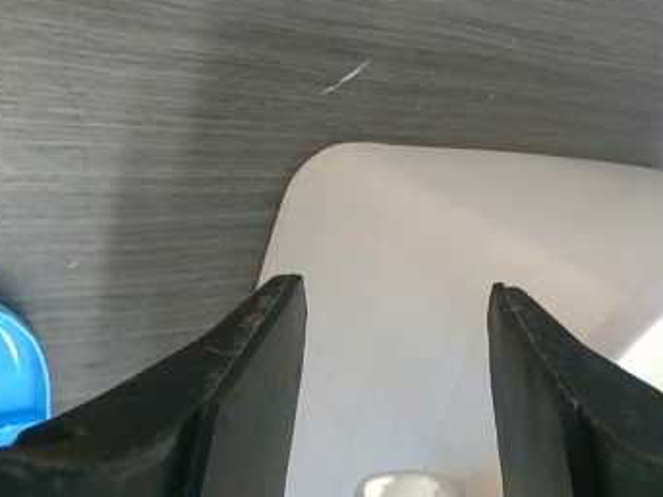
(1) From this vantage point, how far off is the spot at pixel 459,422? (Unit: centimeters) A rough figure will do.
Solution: 22 cm.
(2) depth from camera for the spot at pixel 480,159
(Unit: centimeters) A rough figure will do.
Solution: 33 cm.
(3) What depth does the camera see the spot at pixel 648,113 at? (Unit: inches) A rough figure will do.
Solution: 17 in.
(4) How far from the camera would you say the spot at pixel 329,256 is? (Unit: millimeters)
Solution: 283 mm.
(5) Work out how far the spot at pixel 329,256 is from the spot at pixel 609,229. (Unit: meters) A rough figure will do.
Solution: 0.10 m.
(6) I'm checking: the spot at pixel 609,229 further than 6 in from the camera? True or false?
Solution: True.
